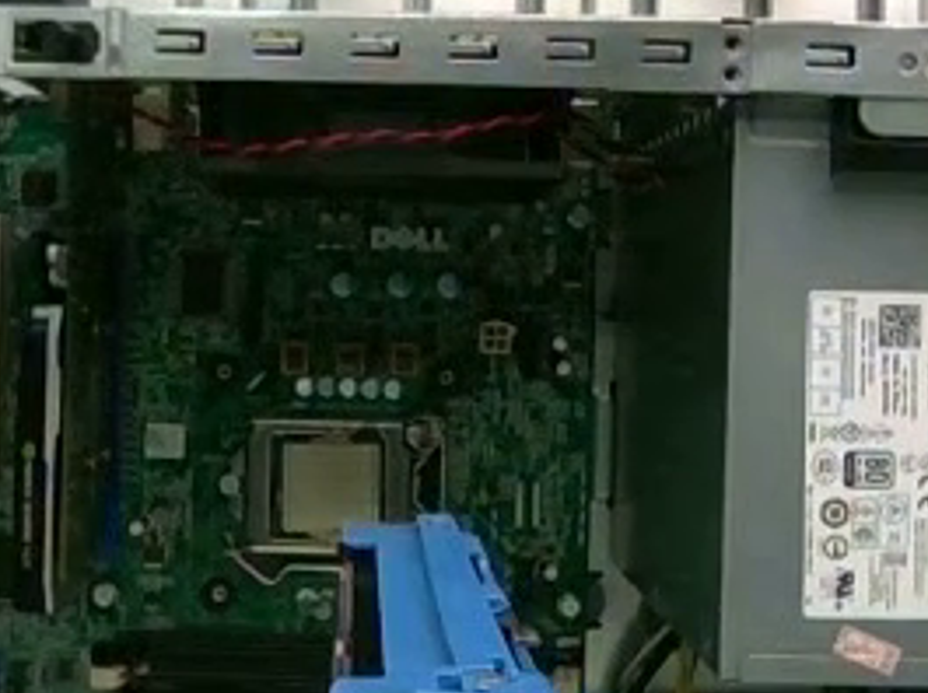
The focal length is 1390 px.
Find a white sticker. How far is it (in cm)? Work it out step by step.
Position in the image: (898, 362)
Opposite edges: (891, 619), (896, 297)
Span in pixels = √((896 - 891)² + (619 - 297)²) = 322 px
Physical span ≈ 7.6 cm
Distance from the camera = focal length × physical span / span in pixels = 1390 × 7.6 / 322 = 32.8 cm
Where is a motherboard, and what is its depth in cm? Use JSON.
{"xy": [173, 355], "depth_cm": 46.8}
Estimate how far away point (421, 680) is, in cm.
15.8
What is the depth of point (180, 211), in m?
0.47
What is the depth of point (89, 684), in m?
0.47
